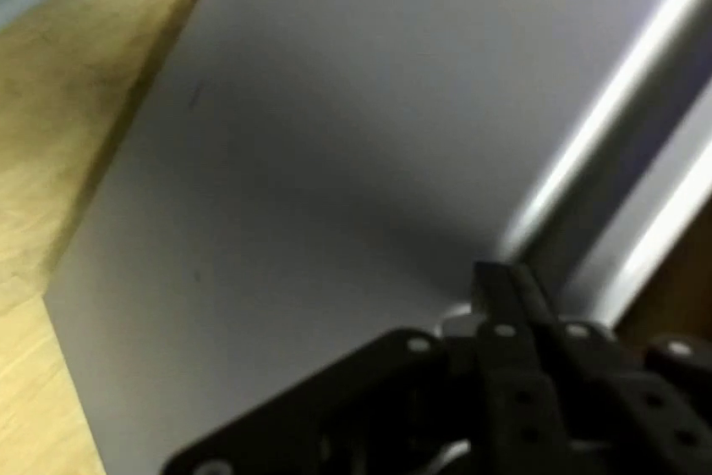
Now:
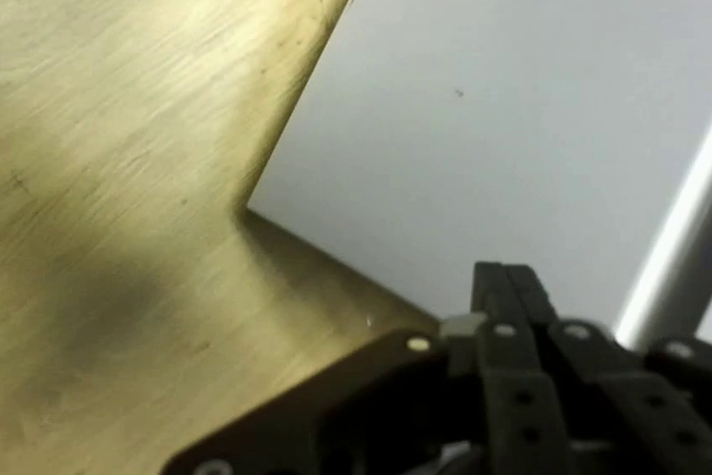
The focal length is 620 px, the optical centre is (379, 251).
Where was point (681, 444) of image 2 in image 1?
on the gripper
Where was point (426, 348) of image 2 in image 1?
on the gripper
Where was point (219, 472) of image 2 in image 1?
on the gripper
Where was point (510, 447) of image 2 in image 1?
on the gripper
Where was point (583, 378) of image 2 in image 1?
on the gripper
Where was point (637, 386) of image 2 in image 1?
on the gripper
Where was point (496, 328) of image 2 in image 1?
on the gripper
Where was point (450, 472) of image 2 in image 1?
on the gripper
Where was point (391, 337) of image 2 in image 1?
on the gripper
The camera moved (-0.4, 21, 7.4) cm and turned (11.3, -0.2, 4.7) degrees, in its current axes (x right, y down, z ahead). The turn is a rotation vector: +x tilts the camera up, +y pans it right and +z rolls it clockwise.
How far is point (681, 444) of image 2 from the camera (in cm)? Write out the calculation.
Match in image 1: it moves with the camera, so can't triangulate
Estimated depth ≈ 8.7 cm
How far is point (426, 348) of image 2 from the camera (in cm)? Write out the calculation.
Match in image 1: it moves with the camera, so can't triangulate
Estimated depth ≈ 11.9 cm
